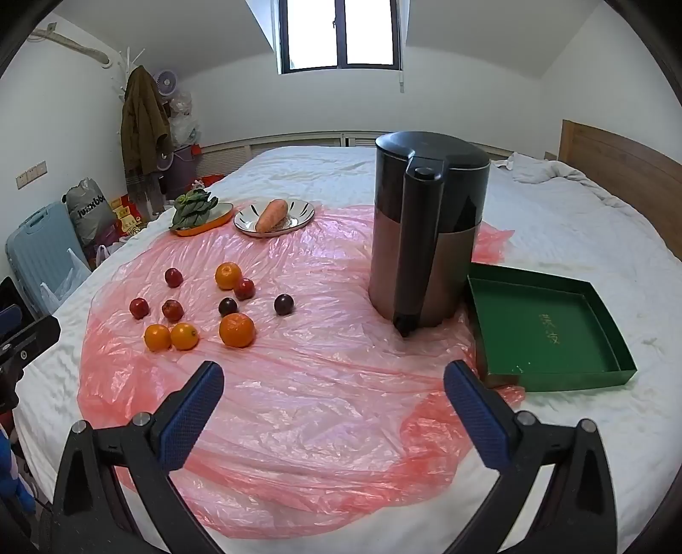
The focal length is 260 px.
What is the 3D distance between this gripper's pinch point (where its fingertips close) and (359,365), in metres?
0.152

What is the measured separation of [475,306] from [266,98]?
2.100 meters

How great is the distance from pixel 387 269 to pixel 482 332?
140 mm

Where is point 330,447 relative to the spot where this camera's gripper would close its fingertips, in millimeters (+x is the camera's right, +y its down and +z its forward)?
(-3, 99, 61)

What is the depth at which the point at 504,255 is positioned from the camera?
0.427 metres

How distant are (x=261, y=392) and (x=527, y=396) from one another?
11.43 inches

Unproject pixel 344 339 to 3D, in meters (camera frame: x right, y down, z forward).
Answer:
(0.013, 0.063, 0.304)

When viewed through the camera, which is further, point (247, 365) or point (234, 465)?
point (247, 365)

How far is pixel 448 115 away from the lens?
1499 mm

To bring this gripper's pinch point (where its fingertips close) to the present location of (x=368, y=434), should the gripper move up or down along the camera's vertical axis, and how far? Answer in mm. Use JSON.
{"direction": "down", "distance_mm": 92}

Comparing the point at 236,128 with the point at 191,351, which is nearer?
the point at 191,351

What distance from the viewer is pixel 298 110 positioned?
1.659 meters

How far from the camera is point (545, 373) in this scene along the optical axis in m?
0.203

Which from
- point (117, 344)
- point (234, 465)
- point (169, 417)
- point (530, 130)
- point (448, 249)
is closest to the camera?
point (169, 417)

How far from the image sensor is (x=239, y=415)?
0.215 meters

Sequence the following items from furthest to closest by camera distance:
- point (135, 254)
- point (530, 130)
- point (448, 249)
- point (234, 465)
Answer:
point (530, 130), point (135, 254), point (448, 249), point (234, 465)

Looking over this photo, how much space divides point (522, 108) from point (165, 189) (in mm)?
2957

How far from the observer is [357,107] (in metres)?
1.598

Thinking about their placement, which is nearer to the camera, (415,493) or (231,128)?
(415,493)

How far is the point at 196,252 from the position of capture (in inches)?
18.41

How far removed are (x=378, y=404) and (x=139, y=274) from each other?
1.600 feet

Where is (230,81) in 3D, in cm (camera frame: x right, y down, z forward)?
(-82.8, -165.0, 151.9)

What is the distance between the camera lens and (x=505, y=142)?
1.499 metres

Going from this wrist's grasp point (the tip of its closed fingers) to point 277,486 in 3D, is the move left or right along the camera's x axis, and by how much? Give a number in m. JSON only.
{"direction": "left", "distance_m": 0.045}

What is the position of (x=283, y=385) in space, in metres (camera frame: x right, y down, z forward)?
(-0.051, 0.100, 0.249)

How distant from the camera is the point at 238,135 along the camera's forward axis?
5.981 ft

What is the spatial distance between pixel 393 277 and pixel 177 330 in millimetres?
287
